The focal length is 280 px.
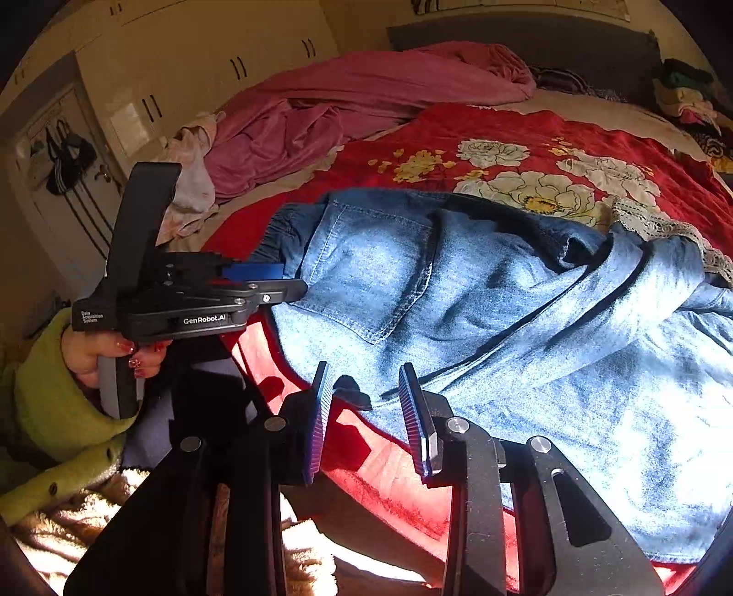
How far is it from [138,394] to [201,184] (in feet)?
1.860

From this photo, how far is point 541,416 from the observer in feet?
0.383

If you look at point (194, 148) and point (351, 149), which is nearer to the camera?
point (351, 149)

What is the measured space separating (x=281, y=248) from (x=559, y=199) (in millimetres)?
289

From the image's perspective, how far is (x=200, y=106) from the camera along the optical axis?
1493 millimetres

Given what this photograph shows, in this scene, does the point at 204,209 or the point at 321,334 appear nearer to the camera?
the point at 321,334

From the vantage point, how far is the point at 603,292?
129 mm

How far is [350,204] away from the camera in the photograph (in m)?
0.233

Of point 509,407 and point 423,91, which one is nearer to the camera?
point 509,407

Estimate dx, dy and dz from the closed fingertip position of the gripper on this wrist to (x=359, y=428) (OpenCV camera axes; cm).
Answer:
(-0.4, 4.3, 3.4)

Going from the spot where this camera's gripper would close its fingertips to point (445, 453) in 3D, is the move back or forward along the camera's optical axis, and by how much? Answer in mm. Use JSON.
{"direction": "back", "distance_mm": 57}

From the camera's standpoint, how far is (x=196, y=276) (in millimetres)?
204

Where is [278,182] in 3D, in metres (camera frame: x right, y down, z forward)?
(-0.189, -0.261, 0.562)

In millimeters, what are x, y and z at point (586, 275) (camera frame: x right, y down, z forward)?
(138, -16, 134)

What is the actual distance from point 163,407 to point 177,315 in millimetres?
173

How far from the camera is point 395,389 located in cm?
16.1

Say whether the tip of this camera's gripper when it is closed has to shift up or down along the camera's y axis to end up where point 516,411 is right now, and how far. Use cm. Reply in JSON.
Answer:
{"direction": "down", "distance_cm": 2.2}

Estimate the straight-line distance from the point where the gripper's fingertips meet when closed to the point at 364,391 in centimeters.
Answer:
3.8

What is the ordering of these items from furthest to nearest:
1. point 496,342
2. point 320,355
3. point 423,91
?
point 423,91 → point 320,355 → point 496,342

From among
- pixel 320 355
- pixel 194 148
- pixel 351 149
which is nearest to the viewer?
pixel 320 355

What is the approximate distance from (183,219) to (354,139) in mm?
484

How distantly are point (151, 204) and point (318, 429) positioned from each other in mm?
141

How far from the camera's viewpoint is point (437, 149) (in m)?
0.377

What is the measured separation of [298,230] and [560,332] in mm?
220

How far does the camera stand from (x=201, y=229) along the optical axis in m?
0.494

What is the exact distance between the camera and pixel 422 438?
0.244 ft

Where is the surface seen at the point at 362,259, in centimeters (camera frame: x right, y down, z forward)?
(-0.1, -3.1, 21.0)
